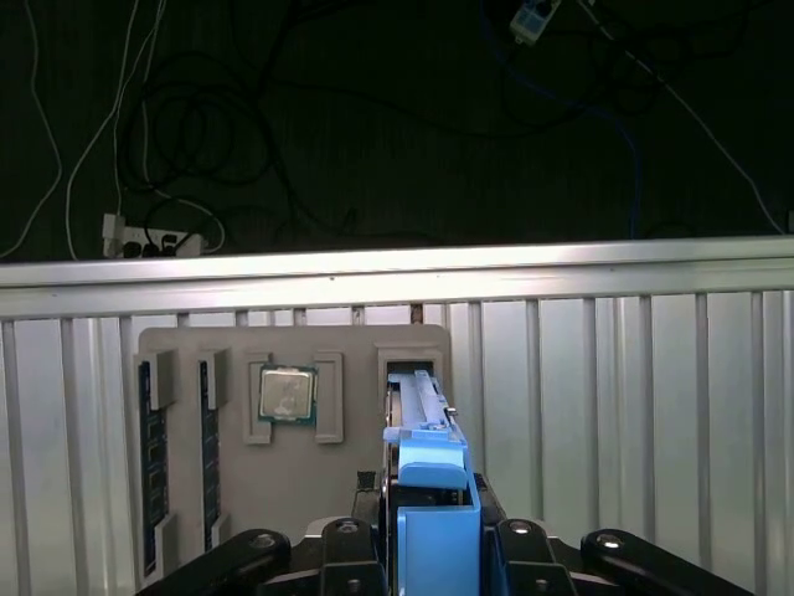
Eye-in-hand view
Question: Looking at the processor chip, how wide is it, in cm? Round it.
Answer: 3 centimeters

